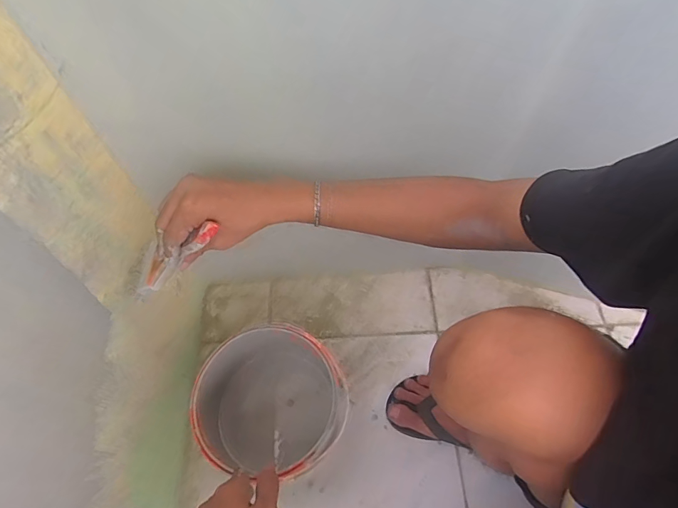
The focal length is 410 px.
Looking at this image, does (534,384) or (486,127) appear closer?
(534,384)

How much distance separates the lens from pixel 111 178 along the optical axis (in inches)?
18.91

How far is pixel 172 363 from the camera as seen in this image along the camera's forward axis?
0.627 meters

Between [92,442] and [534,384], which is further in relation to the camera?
[92,442]

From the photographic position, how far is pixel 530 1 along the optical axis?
35.3 cm

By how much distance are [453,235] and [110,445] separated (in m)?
0.433

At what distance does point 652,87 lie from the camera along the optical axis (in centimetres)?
41.5

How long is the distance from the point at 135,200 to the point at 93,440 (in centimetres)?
27.9

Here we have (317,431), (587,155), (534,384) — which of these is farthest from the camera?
(317,431)

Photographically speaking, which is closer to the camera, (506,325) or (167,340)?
(506,325)

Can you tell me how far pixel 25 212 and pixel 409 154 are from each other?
1.335 feet

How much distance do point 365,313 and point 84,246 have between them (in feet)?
1.526

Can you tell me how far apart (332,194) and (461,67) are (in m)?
0.189

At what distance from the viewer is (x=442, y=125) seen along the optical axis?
48.7 cm

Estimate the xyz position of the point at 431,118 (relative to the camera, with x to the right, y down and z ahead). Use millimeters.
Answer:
(110, -160, 482)

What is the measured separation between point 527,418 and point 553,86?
1.149 feet

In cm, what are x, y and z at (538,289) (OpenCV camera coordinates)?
(36.0, 6.5, 74.0)

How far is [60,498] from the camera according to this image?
36.2 cm

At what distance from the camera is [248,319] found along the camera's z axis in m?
0.763

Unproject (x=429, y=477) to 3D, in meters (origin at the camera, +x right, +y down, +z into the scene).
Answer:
(0.135, 0.332, 0.608)

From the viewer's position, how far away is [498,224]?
15.68 inches

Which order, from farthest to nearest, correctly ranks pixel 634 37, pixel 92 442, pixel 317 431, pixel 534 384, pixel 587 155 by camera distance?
pixel 317 431 > pixel 587 155 > pixel 92 442 > pixel 634 37 > pixel 534 384

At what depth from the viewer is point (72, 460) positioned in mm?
385
